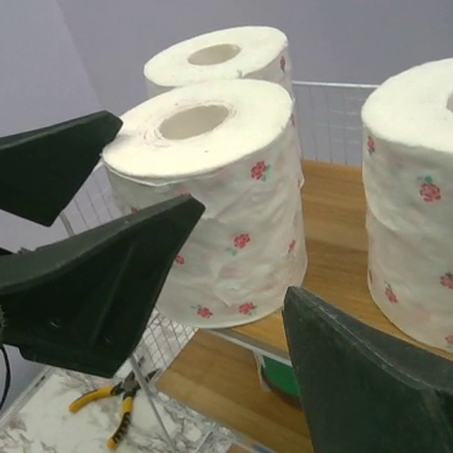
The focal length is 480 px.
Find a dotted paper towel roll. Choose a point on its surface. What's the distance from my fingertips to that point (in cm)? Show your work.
Where the fingertips would meet: at (140, 301), depth ≈ 14.9 cm
Dotted paper towel roll: at (209, 140), depth ≈ 24.8 cm
Forward = object depth - fingertip depth = 24.8 - 14.9 = 9.9 cm
Right of the fingertips ≈ 3.2 cm
Down from the fingertips ≈ -7.0 cm
Total distance = sqrt(forward^2 + right^2 + down^2) = sqrt(9.9^2 + 3.2^2 + (-7.0)^2) = 12.5 cm
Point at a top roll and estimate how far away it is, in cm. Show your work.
Position in the image: (239, 52)
Opposite edges: (147, 62), (289, 61)
Span in pixels = sqrt((289 - 147)^2 + (62 - 61)^2) = 142 px
True span ≈ 10.8 cm
Distance from the camera = focal length * true span / span in pixels = 480 * 10.8 / 142 = 36.5 cm
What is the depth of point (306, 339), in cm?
12.5
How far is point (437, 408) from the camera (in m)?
0.066
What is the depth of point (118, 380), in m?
0.812
